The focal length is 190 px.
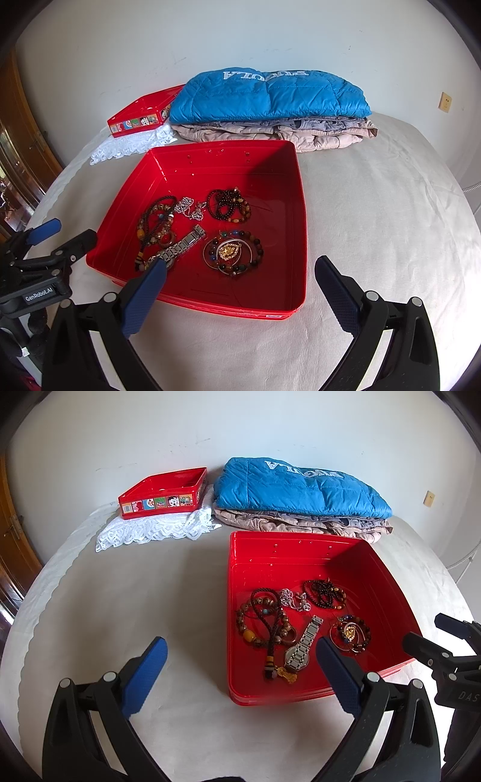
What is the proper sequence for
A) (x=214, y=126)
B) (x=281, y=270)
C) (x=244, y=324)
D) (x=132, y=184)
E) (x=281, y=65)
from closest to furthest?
1. (x=244, y=324)
2. (x=281, y=270)
3. (x=132, y=184)
4. (x=214, y=126)
5. (x=281, y=65)

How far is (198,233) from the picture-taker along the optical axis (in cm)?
24.7

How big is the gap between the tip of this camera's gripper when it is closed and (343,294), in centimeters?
7.8

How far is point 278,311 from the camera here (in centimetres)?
12.3

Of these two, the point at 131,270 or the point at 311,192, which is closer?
the point at 131,270

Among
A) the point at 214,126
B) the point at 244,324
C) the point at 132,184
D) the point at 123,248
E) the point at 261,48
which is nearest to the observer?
the point at 244,324

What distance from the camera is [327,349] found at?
138 mm

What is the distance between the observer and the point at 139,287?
2.78 inches

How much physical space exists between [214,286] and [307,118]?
36.3cm

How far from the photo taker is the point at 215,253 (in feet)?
0.721

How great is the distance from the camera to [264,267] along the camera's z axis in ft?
0.702

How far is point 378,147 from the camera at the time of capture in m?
0.344

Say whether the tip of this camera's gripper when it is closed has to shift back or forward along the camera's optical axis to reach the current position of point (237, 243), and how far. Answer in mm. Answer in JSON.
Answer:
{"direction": "forward", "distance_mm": 103}

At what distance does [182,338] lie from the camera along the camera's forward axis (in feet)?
0.539

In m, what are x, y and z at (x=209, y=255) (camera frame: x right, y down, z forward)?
(-0.040, 0.065, 0.231)

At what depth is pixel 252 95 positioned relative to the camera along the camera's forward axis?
0.345 meters

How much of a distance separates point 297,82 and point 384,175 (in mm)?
269

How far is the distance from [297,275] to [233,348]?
0.346 ft

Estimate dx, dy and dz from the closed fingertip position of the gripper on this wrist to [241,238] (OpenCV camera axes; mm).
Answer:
(0, 7, 110)

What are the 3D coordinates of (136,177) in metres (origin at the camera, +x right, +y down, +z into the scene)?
(-0.171, -0.046, 0.269)

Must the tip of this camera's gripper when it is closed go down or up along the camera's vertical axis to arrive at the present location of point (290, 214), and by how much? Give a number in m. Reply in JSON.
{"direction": "up", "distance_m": 0.023}

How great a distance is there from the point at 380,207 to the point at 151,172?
406 millimetres

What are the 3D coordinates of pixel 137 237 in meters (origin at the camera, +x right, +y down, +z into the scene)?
(-0.163, 0.051, 0.258)

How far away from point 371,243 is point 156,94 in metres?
0.827

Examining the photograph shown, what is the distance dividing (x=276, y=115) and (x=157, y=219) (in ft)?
0.985
